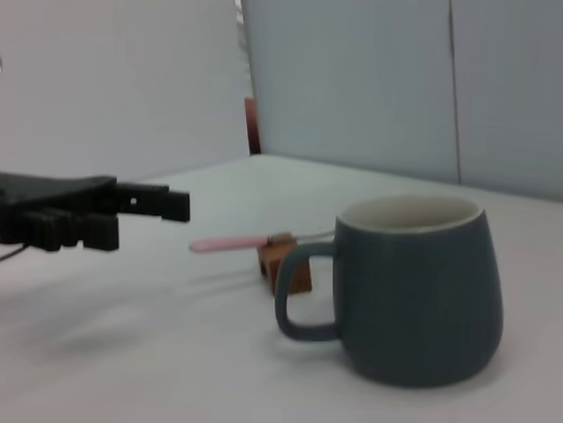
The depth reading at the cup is 32.4 cm.
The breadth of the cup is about 11.8 cm.
